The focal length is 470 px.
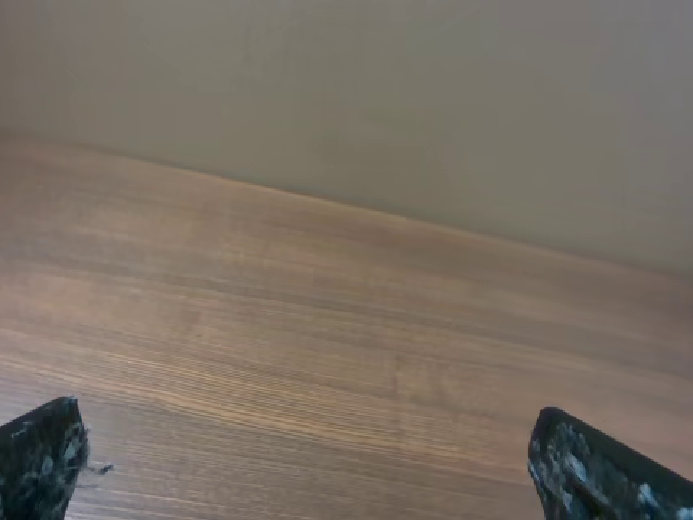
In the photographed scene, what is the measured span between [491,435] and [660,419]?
0.169 meters

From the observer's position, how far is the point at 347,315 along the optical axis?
0.422m

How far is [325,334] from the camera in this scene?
1.288 ft

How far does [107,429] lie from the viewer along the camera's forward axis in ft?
0.878

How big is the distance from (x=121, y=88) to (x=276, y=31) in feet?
0.693

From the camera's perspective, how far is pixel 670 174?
0.619m

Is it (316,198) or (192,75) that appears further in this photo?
(316,198)

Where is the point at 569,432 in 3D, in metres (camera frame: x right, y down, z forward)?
(0.039, 0.031, 0.085)

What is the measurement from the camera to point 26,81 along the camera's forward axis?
1.862 feet

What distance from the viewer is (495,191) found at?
2.082ft

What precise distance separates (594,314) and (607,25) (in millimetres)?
320

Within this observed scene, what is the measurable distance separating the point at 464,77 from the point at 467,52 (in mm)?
27

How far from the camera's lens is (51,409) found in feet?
0.266

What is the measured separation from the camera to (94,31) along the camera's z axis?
541mm

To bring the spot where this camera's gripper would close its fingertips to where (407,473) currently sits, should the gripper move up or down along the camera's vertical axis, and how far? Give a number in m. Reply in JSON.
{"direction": "down", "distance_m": 0.100}

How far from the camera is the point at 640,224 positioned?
0.653m

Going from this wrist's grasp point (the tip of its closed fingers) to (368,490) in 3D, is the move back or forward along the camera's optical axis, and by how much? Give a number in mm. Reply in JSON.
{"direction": "forward", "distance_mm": 184}

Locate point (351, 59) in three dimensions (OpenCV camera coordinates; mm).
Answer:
(5, -237, 556)

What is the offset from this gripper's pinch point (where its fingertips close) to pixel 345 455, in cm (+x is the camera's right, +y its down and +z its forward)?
(0.7, 9.0, 20.1)

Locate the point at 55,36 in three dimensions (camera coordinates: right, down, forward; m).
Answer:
(-0.356, -0.273, 0.543)

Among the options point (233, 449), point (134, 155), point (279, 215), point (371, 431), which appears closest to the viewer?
point (233, 449)

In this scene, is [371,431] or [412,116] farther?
[412,116]

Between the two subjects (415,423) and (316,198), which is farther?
(316,198)

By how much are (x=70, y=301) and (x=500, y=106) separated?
20.14 inches

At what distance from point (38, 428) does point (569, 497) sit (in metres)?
0.094

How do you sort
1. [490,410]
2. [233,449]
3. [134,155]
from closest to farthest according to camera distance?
1. [233,449]
2. [490,410]
3. [134,155]

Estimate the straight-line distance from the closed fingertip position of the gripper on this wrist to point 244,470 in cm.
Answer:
20.3
